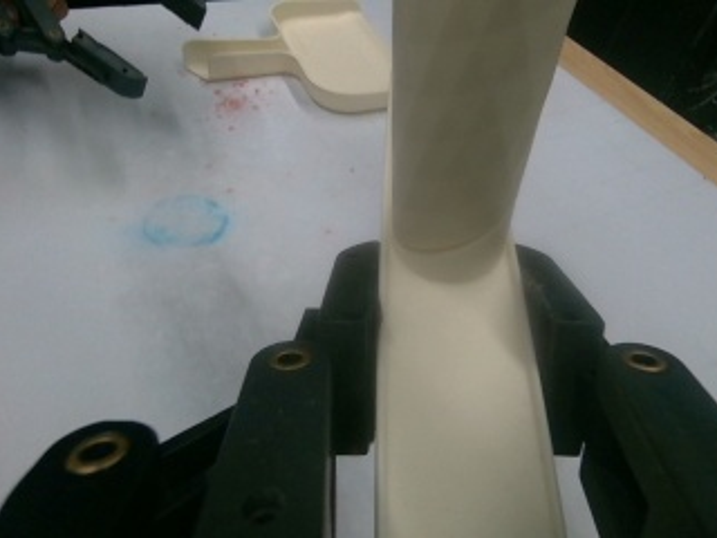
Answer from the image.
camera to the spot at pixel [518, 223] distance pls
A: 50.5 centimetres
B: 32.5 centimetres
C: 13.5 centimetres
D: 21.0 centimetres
B

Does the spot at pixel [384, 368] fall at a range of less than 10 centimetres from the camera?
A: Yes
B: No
A

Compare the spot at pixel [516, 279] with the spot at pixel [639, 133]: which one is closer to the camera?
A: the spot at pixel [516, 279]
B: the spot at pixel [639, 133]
A

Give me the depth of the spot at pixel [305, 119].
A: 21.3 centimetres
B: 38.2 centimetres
B

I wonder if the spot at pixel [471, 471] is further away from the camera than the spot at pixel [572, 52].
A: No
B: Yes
A

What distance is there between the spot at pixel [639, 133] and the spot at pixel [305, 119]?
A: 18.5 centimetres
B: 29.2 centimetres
B

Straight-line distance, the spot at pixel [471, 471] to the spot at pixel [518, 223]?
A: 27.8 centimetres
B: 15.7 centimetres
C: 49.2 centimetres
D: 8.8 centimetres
A

